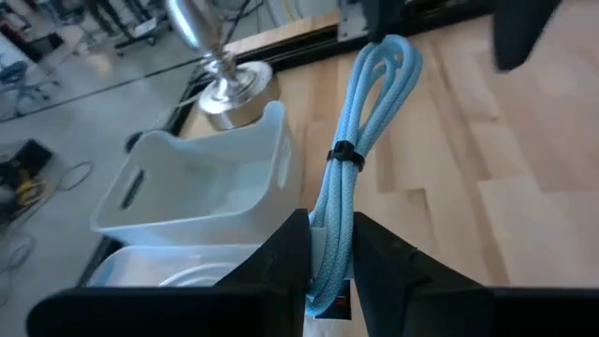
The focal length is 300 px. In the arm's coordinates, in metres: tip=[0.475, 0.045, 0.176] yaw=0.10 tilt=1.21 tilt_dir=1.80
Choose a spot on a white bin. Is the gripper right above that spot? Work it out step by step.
White bin: pixel (204, 191)
Where the gripper would land: (330, 224)
Gap right in the picture ≈ -0.191 m
Gap up in the picture ≈ 0.201 m
Picture right, in the arm's axes = (cos(yaw), sin(yaw)) = (cos(0.10), sin(0.10)) = (0.995, 0.100)
Picture up, in the arm's axes = (-sin(yaw), cos(yaw)) = (-0.100, 0.995)
Move = gap right × picture right + gap up × picture up = -0.191 × (0.995, 0.100) + 0.201 × (-0.100, 0.995) = (-0.210, 0.181) m
Target = tip + move = (0.475, 0.045) + (-0.210, 0.181) = (0.265, 0.226) m
Length of the move = √((-0.210)² + 0.181²) = 0.277 m
Lined up (within 0.02 m)? 0.277 ≥ 0.02, so no
